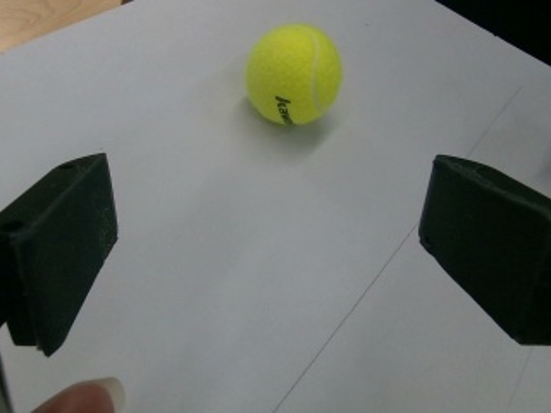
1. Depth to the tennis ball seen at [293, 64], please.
9.0 inches.
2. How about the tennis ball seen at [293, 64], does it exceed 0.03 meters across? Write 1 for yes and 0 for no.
1
